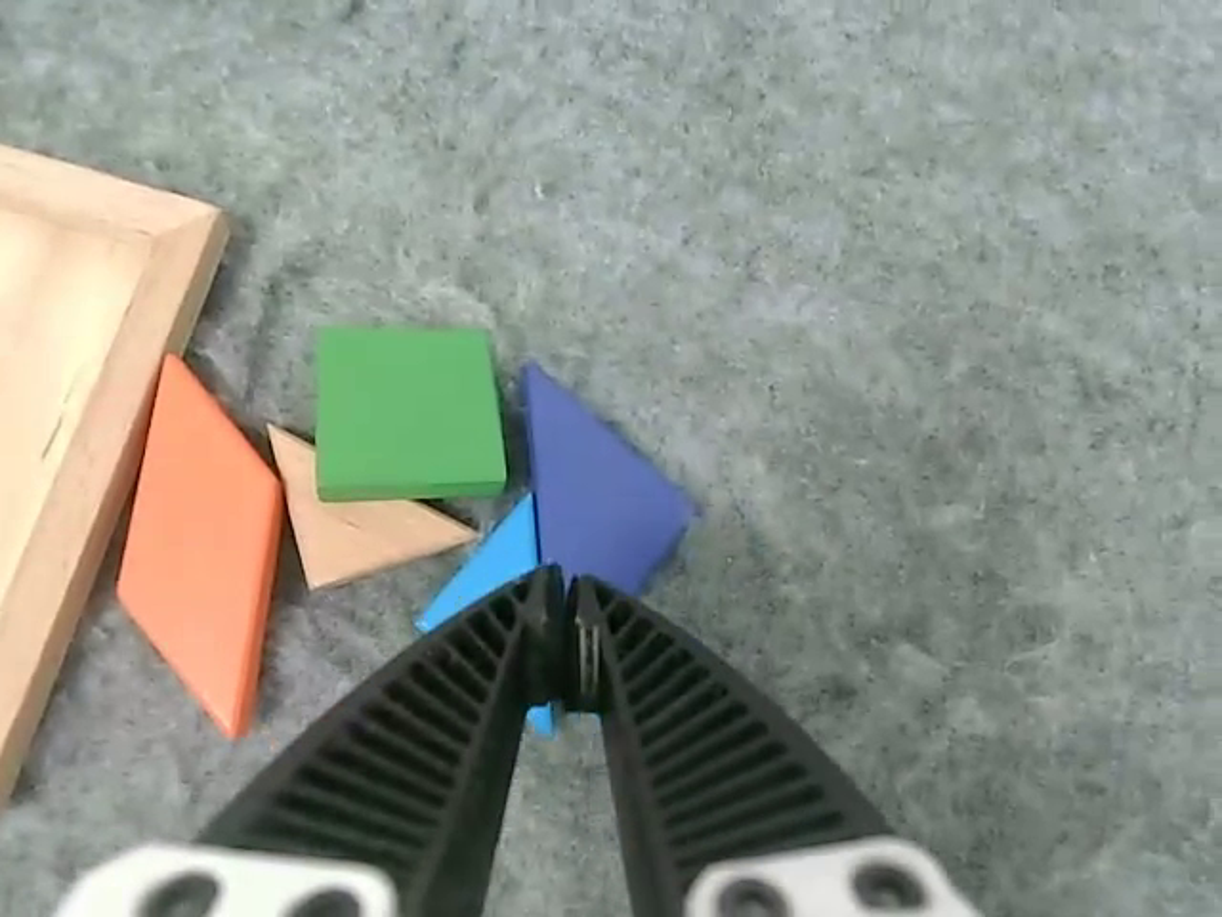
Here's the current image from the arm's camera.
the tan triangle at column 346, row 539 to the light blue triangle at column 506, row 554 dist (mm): 31
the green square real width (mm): 34
